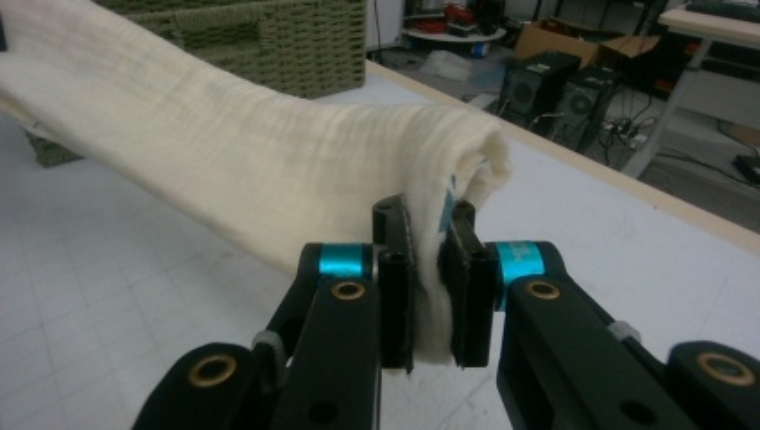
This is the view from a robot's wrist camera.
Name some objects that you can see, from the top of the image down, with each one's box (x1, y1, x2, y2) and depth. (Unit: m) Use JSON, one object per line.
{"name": "green wicker basket", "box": [95, 0, 366, 99], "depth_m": 0.470}
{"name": "white desk", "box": [622, 9, 760, 177], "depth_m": 1.041}
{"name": "cardboard box", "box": [514, 18, 660, 68], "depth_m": 2.122}
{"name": "white desk", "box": [403, 29, 505, 43], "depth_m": 2.656}
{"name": "black computer speaker", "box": [502, 52, 581, 134], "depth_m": 1.546}
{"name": "white desk", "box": [0, 63, 760, 430], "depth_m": 0.260}
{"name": "black computer speaker", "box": [554, 66, 620, 152], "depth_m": 1.510}
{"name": "cardboard box", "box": [724, 124, 760, 147], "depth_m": 1.890}

